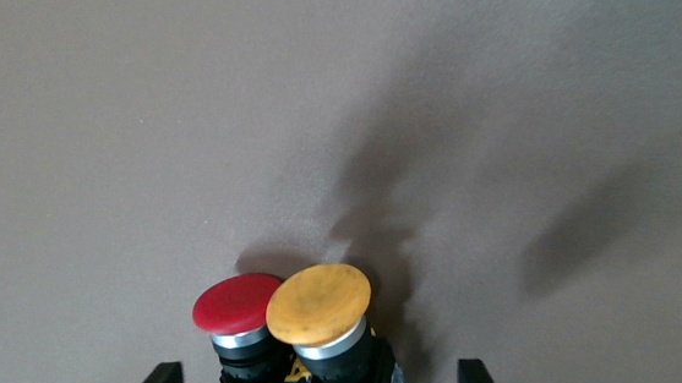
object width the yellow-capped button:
3.9 cm
